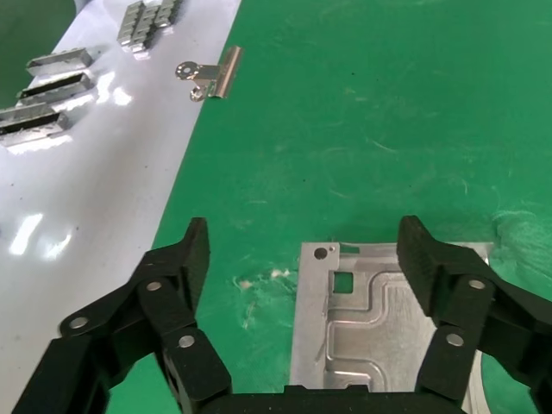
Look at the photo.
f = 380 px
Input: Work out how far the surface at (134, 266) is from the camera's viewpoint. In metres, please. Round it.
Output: about 0.42 metres
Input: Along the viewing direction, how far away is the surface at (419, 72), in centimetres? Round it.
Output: about 32 centimetres
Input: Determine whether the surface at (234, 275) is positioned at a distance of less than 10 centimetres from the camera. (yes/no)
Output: no
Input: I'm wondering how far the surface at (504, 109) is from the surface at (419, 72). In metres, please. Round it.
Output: about 0.08 metres
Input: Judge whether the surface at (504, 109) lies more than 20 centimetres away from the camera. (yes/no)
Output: yes
